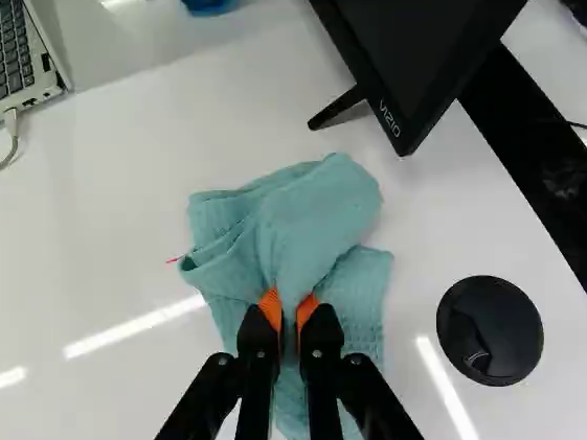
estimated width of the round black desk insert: 9.1 cm
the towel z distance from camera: 17.3 cm
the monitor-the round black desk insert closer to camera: The monitor
